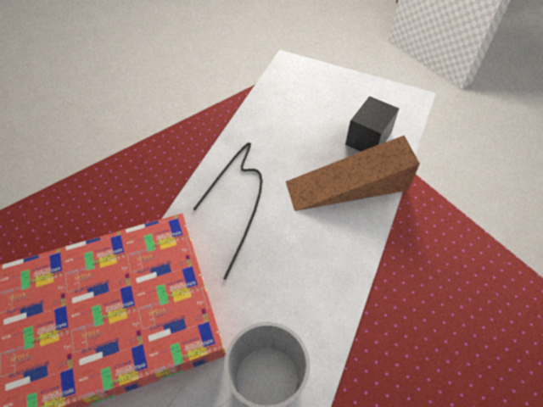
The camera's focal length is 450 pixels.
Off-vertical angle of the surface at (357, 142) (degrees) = 0
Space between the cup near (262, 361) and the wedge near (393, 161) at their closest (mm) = 168
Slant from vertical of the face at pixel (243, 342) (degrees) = 5
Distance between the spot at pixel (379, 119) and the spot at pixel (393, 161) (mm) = 69
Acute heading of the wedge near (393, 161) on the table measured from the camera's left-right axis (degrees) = 13
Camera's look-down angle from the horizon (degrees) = 55
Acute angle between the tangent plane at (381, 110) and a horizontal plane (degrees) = 0
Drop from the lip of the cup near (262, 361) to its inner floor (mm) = 50
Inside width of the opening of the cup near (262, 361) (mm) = 67
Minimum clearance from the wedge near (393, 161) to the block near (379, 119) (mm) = 12
